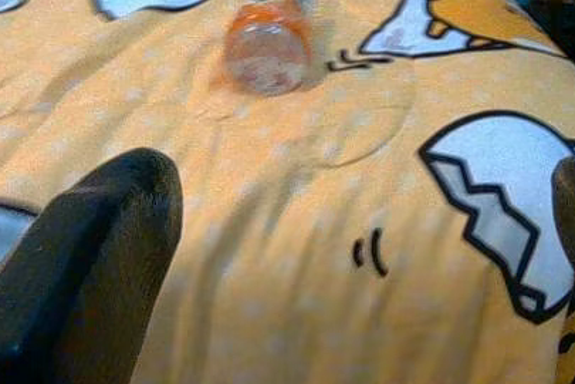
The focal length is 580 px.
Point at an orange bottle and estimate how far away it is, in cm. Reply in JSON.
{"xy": [269, 36], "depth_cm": 35.2}
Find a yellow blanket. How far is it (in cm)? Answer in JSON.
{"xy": [369, 303], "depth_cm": 29.2}
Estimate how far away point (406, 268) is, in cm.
29.3
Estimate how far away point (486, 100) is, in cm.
34.9
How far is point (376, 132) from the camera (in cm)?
32.8
